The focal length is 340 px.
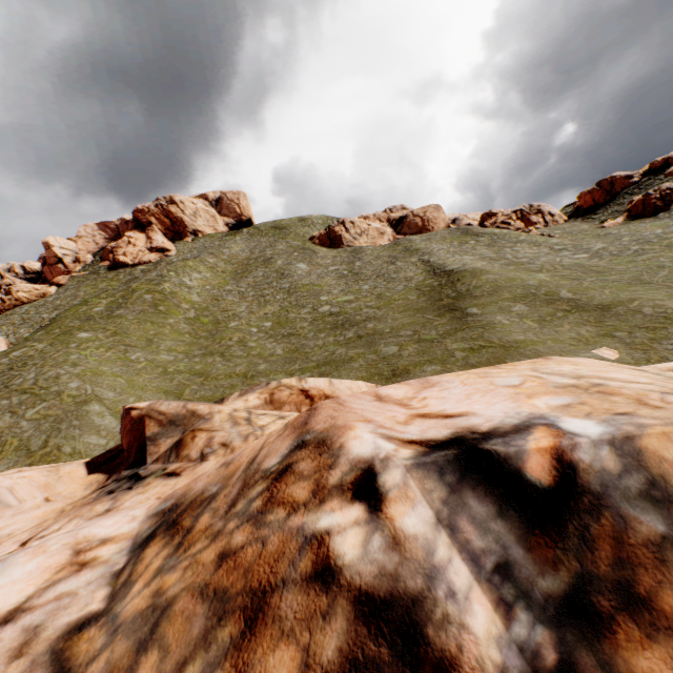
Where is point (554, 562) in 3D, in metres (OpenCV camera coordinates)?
(1.55, 1.60, 2.38)

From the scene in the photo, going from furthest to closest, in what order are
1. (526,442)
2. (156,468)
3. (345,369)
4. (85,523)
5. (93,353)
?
(93,353), (345,369), (156,468), (85,523), (526,442)

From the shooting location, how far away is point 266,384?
15.5 metres

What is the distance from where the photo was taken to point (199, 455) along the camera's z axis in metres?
10.3

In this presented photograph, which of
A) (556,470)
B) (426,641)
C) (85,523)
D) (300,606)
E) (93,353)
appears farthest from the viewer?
(93,353)

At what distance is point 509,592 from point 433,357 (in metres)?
16.5

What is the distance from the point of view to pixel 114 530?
4.11 m

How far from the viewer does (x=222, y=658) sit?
6.98 feet

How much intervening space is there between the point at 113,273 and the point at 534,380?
73999mm

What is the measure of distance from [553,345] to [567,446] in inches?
636

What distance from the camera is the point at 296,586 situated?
230 cm

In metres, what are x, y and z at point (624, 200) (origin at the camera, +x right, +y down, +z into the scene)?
(40.65, -19.25, 47.56)

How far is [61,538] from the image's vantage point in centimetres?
400

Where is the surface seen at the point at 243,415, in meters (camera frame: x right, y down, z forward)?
(-3.52, 3.00, 12.71)

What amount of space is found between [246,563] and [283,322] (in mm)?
29654

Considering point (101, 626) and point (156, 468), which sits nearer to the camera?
point (101, 626)

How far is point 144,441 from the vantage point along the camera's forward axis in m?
12.4

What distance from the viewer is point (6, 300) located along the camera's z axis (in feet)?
175

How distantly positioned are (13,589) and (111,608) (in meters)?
1.22

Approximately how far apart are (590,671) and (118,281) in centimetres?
7079

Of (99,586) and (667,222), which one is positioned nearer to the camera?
(99,586)

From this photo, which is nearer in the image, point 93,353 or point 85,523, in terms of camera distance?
point 85,523

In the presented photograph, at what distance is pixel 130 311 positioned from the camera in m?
32.8
